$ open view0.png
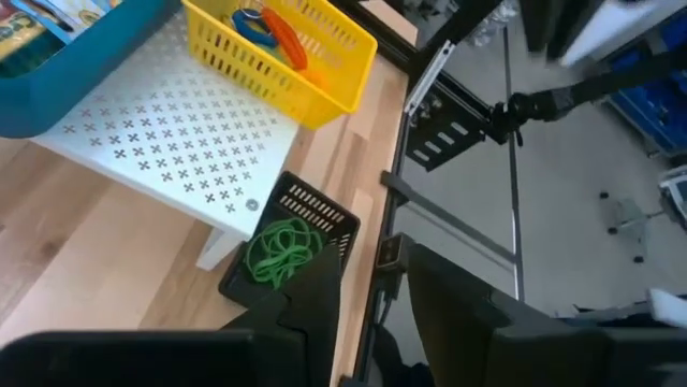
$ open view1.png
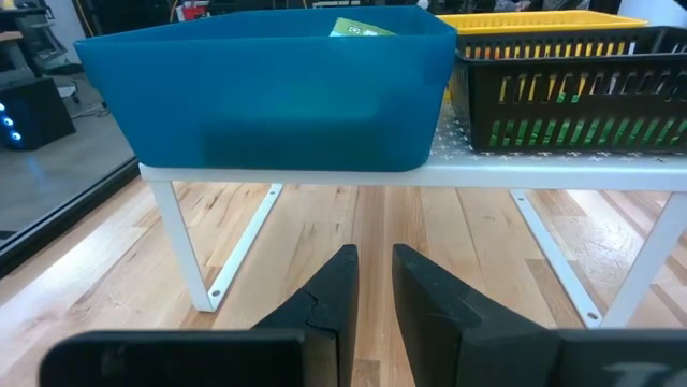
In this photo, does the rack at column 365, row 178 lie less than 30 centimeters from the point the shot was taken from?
yes
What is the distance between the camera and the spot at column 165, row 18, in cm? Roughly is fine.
460
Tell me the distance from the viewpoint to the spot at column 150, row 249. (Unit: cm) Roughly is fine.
36
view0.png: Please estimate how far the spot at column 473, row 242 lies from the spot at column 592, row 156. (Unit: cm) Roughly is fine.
242
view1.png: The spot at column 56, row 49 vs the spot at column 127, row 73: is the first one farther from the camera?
yes
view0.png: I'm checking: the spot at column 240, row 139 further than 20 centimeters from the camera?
yes
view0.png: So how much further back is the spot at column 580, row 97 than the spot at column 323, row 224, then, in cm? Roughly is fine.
31
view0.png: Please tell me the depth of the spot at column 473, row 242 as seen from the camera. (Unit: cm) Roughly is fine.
198
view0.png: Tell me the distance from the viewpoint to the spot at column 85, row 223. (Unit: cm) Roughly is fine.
32
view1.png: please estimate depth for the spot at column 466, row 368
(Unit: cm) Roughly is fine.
6
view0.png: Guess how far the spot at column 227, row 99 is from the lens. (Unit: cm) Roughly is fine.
30
